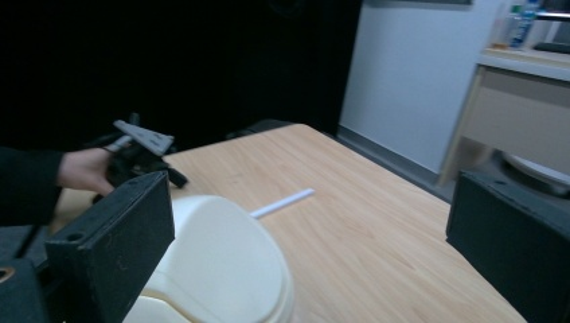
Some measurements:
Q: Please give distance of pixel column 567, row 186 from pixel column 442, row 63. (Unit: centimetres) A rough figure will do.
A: 94
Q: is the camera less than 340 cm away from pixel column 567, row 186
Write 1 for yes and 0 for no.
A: 1
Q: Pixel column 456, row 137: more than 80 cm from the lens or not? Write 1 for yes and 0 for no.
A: 1
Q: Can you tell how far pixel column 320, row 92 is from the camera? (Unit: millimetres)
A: 1822
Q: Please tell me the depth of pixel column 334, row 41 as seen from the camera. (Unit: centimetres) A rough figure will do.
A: 169
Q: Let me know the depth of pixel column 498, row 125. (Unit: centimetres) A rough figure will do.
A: 133
